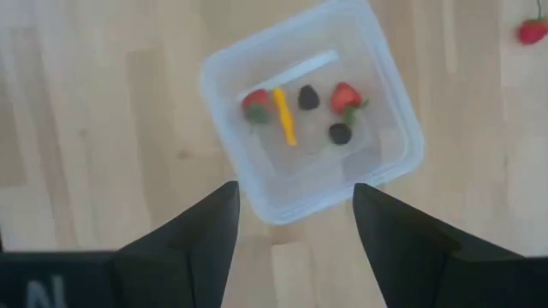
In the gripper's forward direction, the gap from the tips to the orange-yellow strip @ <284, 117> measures 8.8 inches.
